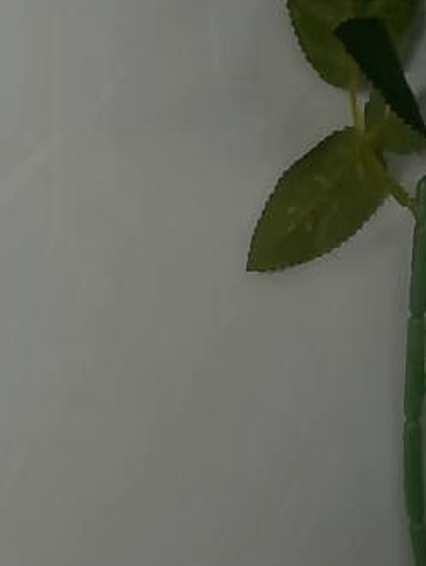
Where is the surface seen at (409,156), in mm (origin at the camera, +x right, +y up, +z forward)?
(65, 42, 223)

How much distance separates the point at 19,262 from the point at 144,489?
100mm

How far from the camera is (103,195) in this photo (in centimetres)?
25.3

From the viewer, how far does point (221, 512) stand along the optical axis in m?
0.249

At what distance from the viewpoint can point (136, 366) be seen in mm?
254

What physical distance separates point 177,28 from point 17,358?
0.142 metres

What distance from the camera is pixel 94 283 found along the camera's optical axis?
256 mm

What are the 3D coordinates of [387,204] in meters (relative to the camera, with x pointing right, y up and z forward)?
(0.058, 0.027, 0.226)

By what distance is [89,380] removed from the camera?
0.259 metres

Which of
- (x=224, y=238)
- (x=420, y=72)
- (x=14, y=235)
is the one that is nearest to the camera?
(x=420, y=72)

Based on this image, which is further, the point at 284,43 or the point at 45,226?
the point at 45,226

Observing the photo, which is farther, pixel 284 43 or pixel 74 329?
pixel 74 329

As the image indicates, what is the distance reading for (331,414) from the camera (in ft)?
0.775

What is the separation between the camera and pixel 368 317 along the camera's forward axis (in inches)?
9.09

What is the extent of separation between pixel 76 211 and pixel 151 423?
8.5 cm

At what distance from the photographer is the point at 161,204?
0.811ft

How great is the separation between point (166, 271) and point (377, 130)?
0.089m

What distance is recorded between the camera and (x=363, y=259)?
23.0 centimetres

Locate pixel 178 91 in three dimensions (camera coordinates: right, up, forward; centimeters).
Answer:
(-1.3, 7.1, 24.3)

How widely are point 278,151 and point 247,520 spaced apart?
13.2cm

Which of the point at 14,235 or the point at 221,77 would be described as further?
the point at 14,235

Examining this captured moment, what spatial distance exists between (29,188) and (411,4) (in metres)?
0.154

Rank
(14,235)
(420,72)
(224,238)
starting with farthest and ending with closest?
(14,235) → (224,238) → (420,72)
